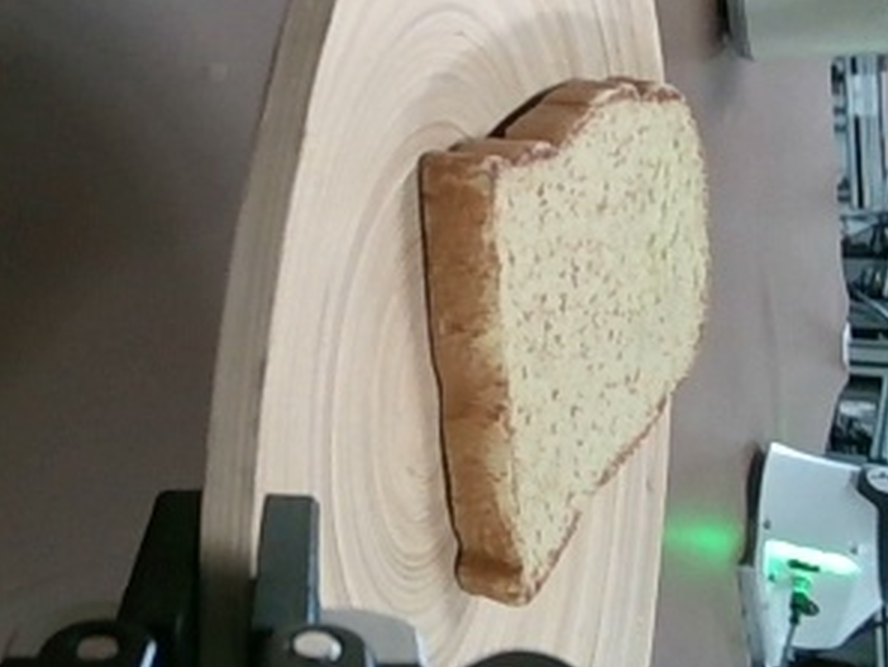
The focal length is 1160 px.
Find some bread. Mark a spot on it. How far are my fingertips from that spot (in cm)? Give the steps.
Where the fingertips would meet: at (232, 606), depth ≈ 16.4 cm
Bread: at (566, 321), depth ≈ 28.9 cm
Ahead = object depth - fingertip depth = 28.9 - 16.4 = 12.5 cm
Right of the fingertips ≈ 7.5 cm
Down from the fingertips ≈ -2.4 cm
Total distance = √(ahead² + right² + down²) = √(12.5² + 7.5² + (-2.4)²) = 14.8 cm
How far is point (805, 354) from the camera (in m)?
1.426
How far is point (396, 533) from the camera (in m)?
0.247
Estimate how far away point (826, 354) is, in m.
1.575
